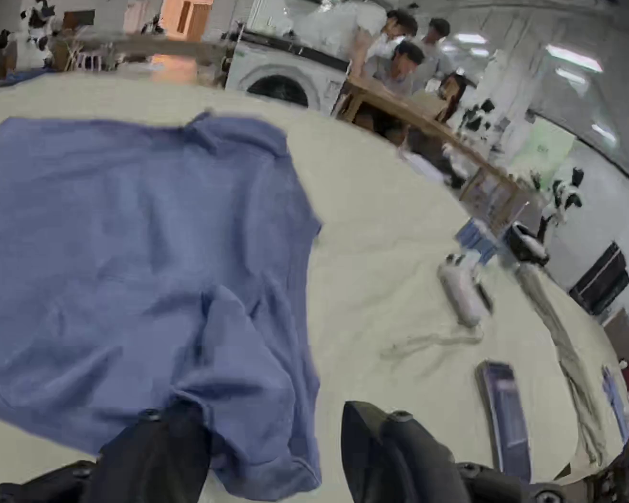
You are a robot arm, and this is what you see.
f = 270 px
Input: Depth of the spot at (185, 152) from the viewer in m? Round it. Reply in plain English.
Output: In camera coordinates, the spot at (185, 152) has a depth of 0.35 metres.
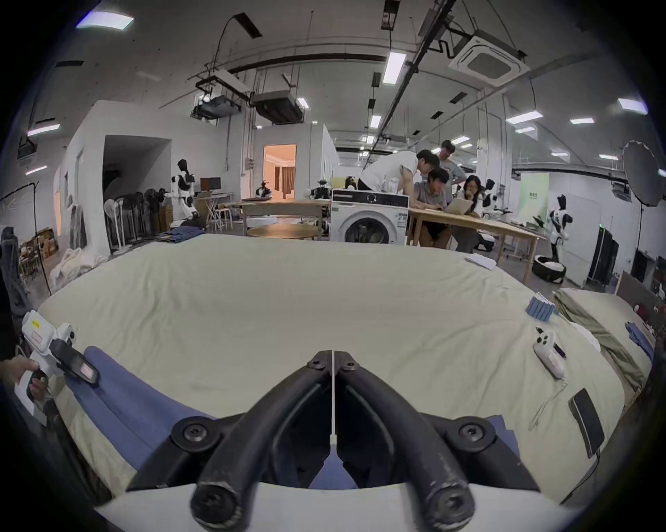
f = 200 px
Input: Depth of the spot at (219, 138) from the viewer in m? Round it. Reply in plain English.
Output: In camera coordinates, the spot at (219, 138) has a depth of 4.63 metres.
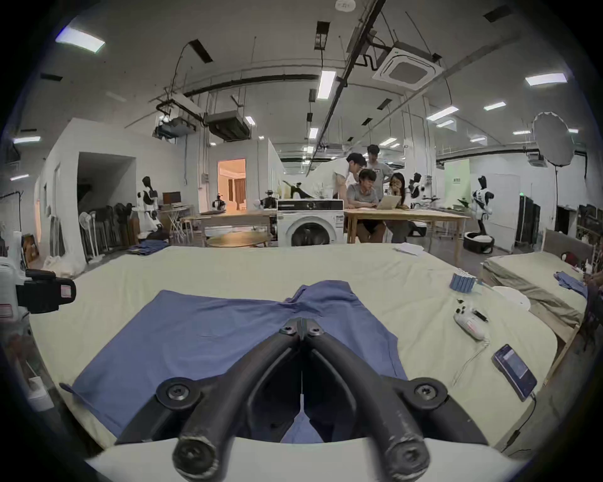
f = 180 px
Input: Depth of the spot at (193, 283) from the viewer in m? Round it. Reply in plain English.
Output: In camera coordinates, the spot at (193, 283) has a depth of 0.57 metres.
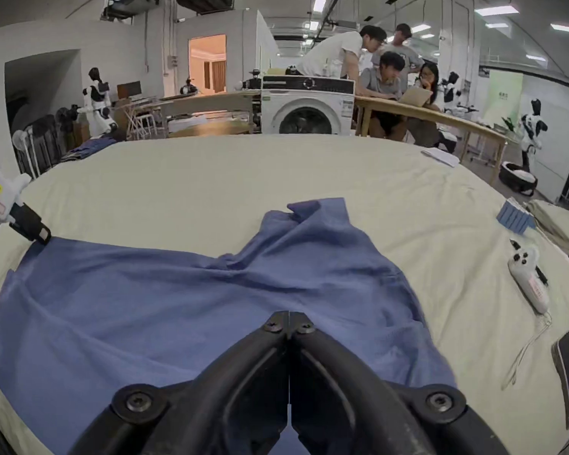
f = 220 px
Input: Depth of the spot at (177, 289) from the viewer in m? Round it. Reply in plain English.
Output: In camera coordinates, the spot at (177, 289) has a depth of 0.22 metres.
